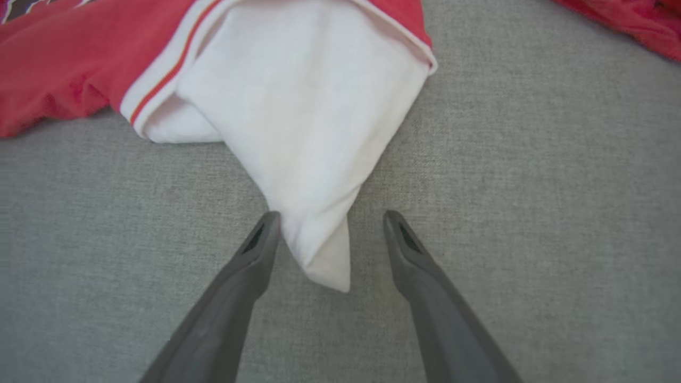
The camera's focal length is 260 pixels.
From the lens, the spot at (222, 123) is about 9.3 centimeters away.
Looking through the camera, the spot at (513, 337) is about 8.8 centimeters away.
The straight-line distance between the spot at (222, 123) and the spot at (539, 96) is 13.3 centimeters.
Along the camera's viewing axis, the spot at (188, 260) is 10.3 centimeters out.
